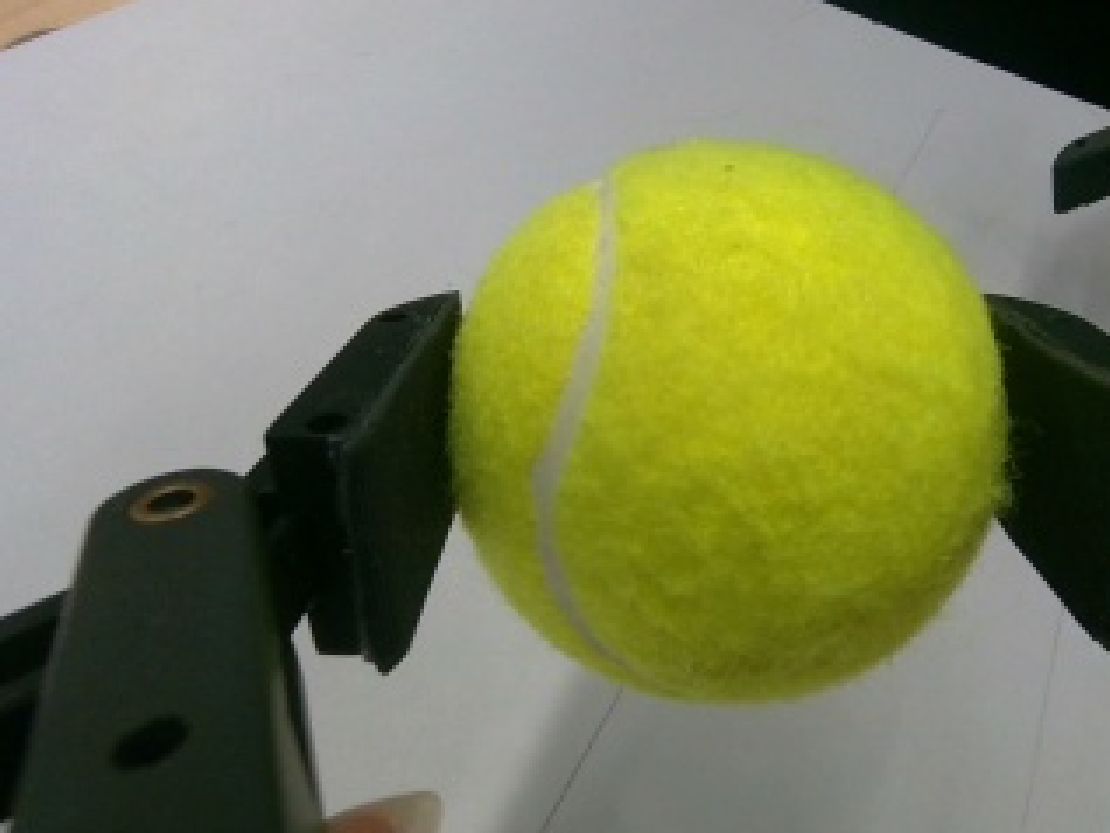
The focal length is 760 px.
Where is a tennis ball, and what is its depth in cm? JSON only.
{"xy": [726, 425], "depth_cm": 7.1}
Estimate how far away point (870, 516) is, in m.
0.074
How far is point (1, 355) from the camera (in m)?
0.197
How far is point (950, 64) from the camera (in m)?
0.384
